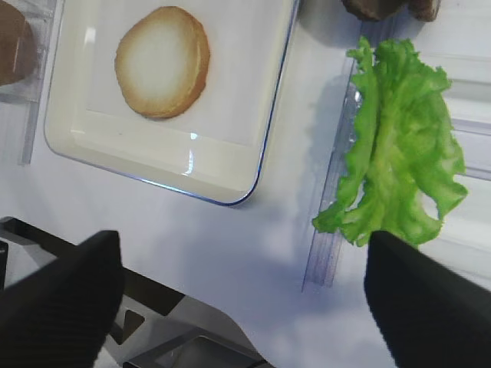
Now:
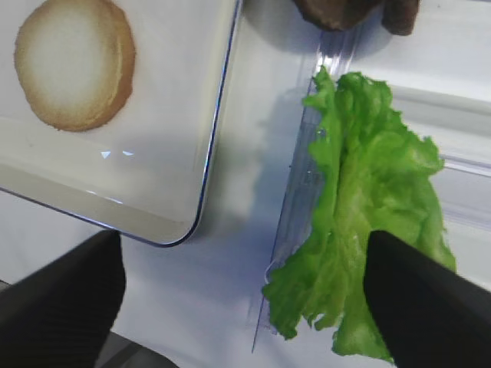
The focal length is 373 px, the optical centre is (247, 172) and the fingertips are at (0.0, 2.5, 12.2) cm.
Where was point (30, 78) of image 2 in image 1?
[126, 78]
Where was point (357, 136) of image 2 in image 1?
[390, 88]
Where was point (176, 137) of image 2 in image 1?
[240, 119]
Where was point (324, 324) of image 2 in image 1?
[365, 241]
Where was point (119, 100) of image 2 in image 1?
[195, 91]
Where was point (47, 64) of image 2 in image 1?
[140, 66]
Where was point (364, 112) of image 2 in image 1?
[395, 67]
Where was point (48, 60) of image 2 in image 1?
[142, 63]
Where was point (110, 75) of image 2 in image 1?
[190, 71]
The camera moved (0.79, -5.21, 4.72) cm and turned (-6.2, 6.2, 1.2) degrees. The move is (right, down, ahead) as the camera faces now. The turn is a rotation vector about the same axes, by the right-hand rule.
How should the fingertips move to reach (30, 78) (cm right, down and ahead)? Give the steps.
In image 1: (126, 78)
Lens distortion: small
Corrected for the turn = (126, 78) rotated by (6.2, -6.2, -1.2) degrees = (72, 32)
Shift in y = 32 − 78 = -46 px
Pixels from centre = 32 − 172 = -140 px
Depth = (focal length × move down − pixels from centre × move ahead) / shift = (373 × (-5.21) − (-140) × 4.72) / (-46) = (-1943.33 − (-660.8)) / (-46) = -1282.53 / (-46) = 27.9 cm
Right of the camera ≈ -16.1 cm
Down from the camera ≈ -6.9 cm
Offset = (right, down, depth) − fingertips = (-16.1, -6.9, 27.9) − (0.0, 2.5, 12.2) = (-16.1, -9.4, 15.7) cm
Would the fingertips close on that exact spot? no
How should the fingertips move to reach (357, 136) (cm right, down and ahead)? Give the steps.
In image 1: (390, 88)
Lens distortion: small
Corrected for the turn = (390, 88) rotated by (6.2, -6.2, -1.2) degrees = (347, 46)
Shift in y = 46 − 136 = -90 px
Pixels from centre = 46 − 172 = -126 px
Depth = (focal length × move down − pixels from centre × move ahead) / shift = (373 × (-5.21) − (-126) × 4.72) / (-90) = (-1943.33 − (-594.72)) / (-90) = -1348.61 / (-90) = 15.0 cm
Right of the camera = (x − centre x) × depth / focal length = (357 − 247) × 15.0 / 373 = 4.4 cm
Down from the camera = (y − centre y) × depth / focal length = (136 − 172) × 15.0 / 373 = -1.4 cm
Offset = (right, down, depth) − fingertips = (4.4, -1.4, 15.0) − (0.0, 2.5, 12.2) = (4.4, -3.9, 2.8) cm
Would the fingertips close on that exact spot? no
